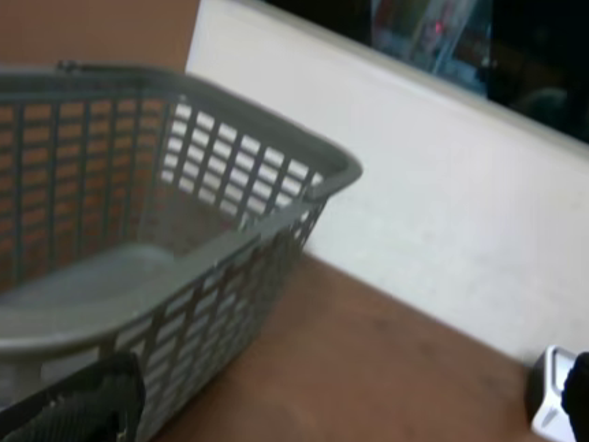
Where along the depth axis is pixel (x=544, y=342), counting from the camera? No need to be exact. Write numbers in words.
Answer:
seventy-two centimetres
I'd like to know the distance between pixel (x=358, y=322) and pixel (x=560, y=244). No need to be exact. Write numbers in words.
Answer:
thirty-five centimetres
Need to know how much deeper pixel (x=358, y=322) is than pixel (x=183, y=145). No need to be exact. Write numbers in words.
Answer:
twelve centimetres
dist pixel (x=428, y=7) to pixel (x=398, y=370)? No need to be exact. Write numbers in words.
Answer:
fifty-six centimetres
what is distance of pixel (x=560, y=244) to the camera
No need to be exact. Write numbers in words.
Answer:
sixty-six centimetres
